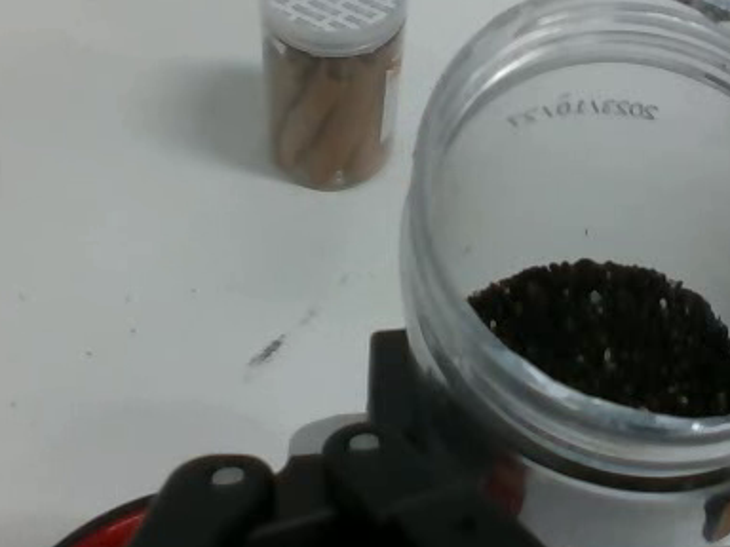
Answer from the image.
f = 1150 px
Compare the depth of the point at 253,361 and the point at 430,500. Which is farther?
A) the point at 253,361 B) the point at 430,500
A
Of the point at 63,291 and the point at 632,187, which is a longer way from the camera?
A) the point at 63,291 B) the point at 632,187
A
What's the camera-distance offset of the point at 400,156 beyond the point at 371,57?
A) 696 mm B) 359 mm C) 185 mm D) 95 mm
D
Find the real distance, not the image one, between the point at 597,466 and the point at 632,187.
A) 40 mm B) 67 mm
B
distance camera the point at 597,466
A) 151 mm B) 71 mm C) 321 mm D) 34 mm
A
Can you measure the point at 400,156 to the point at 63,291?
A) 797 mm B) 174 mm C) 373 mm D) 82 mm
B
